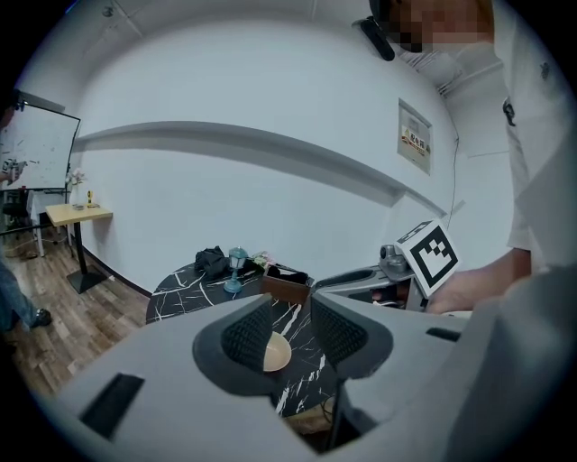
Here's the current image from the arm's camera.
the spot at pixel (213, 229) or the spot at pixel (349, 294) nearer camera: spot at pixel (349, 294)
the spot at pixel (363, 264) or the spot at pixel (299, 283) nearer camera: spot at pixel (299, 283)
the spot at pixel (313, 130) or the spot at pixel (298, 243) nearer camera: spot at pixel (313, 130)
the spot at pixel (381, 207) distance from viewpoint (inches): 36.9
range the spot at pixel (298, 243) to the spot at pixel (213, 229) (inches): 22.8
